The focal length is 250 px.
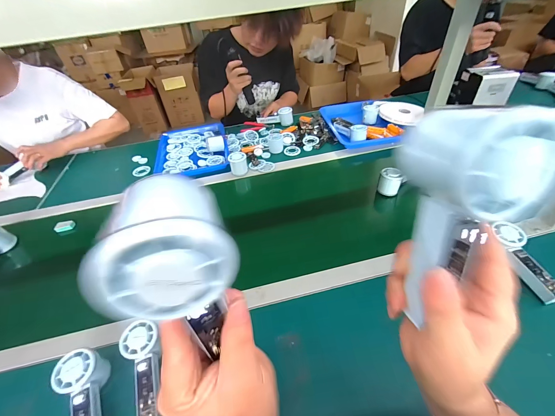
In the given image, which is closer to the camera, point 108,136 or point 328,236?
point 328,236

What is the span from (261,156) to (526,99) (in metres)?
1.202

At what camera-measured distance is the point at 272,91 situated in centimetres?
120.0

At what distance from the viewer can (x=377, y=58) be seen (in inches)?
91.31

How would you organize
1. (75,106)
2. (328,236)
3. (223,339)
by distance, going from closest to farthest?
(223,339)
(328,236)
(75,106)

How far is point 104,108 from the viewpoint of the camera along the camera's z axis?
1039 mm

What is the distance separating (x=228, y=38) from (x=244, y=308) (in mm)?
1151

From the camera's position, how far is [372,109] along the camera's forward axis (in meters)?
0.959

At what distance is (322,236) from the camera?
58.5 cm

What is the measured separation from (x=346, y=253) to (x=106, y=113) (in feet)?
3.593

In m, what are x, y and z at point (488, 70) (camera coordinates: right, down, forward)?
(0.748, -0.487, 0.906)

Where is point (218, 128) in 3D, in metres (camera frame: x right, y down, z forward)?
(-0.245, -0.327, 1.049)

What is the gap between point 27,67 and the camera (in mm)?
908

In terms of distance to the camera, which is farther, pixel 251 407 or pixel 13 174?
pixel 13 174

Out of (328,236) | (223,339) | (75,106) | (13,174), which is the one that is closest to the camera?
(223,339)

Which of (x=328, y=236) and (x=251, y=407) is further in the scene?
(x=328, y=236)

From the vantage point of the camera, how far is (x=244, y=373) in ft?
0.536

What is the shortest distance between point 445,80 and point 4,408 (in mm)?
1203

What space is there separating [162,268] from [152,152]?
0.994 meters

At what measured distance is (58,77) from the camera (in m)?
0.945

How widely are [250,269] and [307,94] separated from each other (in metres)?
2.531

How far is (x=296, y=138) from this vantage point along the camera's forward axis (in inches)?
37.26

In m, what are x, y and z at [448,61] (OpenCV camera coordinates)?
(0.479, -0.409, 0.716)
